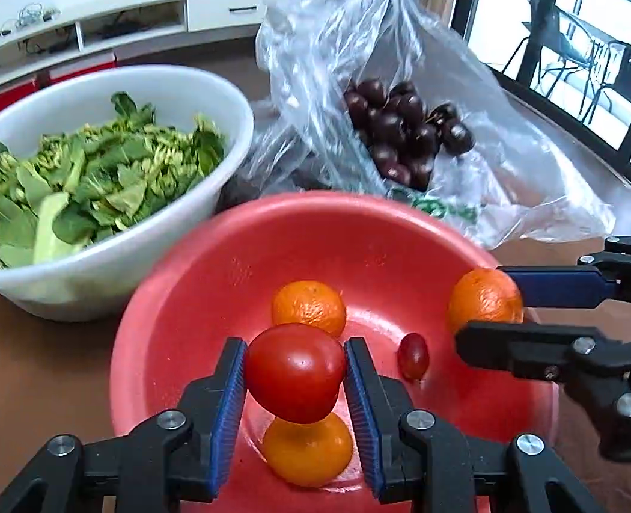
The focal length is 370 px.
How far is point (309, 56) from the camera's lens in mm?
214

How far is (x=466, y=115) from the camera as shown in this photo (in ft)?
1.010

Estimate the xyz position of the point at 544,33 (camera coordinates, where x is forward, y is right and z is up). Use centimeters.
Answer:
(170.3, 147.8, 139.3)

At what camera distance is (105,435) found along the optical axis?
0.503 ft

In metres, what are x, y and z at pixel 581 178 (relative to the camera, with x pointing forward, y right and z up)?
(0.250, 0.226, 0.065)

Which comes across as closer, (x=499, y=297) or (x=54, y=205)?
(x=499, y=297)

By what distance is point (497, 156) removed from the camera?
11.30 inches

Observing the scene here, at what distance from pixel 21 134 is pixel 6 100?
1.664 meters

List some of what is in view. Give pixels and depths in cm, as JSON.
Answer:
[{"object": "red plastic basin", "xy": [198, 284], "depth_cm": 17.1}, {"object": "brown table", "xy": [5, 381], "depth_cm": 15.7}]

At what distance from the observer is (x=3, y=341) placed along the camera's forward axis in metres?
0.173

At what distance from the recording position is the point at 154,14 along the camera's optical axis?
4.589 ft

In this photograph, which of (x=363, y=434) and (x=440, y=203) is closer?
(x=363, y=434)

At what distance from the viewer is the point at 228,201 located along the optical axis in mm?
229

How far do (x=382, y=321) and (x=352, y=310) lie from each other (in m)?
0.019

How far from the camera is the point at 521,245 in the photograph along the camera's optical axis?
0.954ft

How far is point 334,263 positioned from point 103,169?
0.156m

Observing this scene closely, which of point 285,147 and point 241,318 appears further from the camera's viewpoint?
point 285,147

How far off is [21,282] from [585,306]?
0.238m
